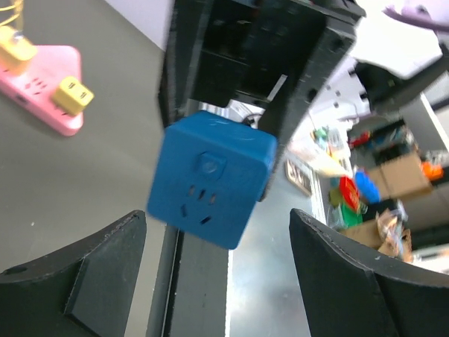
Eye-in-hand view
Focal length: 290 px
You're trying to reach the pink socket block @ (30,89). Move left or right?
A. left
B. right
A
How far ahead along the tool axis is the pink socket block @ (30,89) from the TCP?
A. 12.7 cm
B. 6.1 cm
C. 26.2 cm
C
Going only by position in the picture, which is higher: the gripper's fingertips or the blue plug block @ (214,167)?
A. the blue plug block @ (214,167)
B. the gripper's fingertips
A
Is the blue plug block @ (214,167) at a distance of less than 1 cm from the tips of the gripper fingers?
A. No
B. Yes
A
